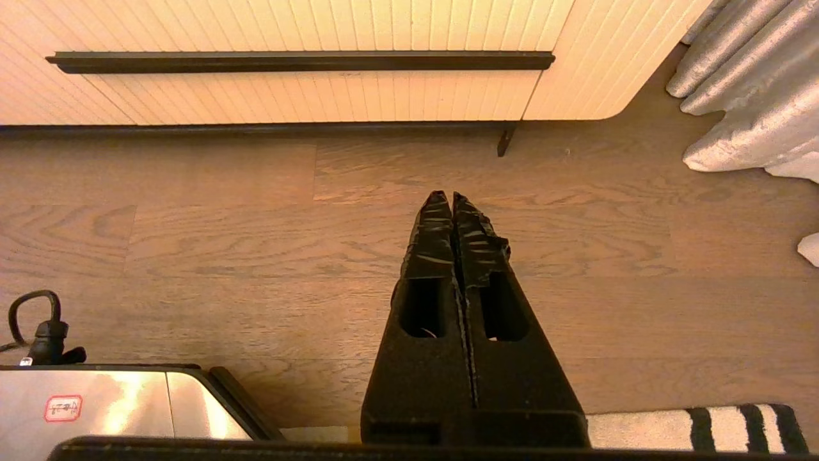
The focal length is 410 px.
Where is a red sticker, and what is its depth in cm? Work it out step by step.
Position in the image: (63, 407)
Edge pixels: (44, 409), (81, 408)
Apparent size = √((81 − 44)² + (409 − 408)²) = 37 px
Real size ≈ 3.8 cm
Distance from the camera = focal length × real size / apparent size = 410 × 3.8 / 37 = 42.1 cm
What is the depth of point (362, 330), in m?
0.659
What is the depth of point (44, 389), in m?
0.413
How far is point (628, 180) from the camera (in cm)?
74.1
